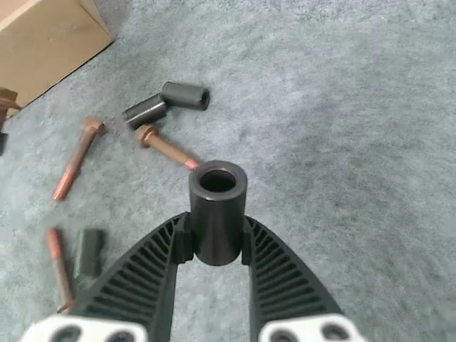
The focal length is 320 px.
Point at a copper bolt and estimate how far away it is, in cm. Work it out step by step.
Pixel: (94, 126)
Edge pixels: (62, 199), (96, 119)
Size in the image = √((96 − 62)² + (199 − 119)²) = 87 px
Actual size ≈ 7.1 cm
Depth = focal length × actual size ÷ size in the image = 320 × 7.1 ÷ 87 = 26.1 cm
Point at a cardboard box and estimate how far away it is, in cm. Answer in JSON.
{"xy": [50, 37], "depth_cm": 26.2}
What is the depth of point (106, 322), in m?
0.075
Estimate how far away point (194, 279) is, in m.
0.219
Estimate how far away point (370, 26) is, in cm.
23.6
